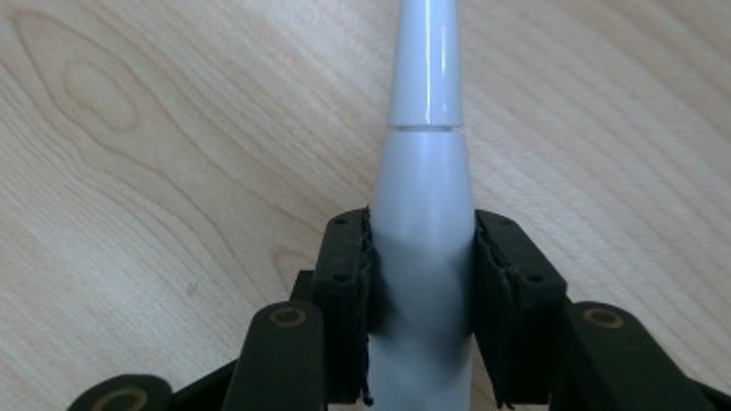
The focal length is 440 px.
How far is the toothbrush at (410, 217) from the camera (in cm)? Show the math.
Actual span ≈ 2.1 cm
Edges: (371, 216), (473, 219)
Apparent span = √((473 - 371)² + (219 - 216)²) = 102 px
Depth = focal length · actual span / apparent span = 440 · 2.1 / 102 = 9.1 cm
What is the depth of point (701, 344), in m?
0.122
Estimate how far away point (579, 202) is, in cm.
12.1
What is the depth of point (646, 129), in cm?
11.9
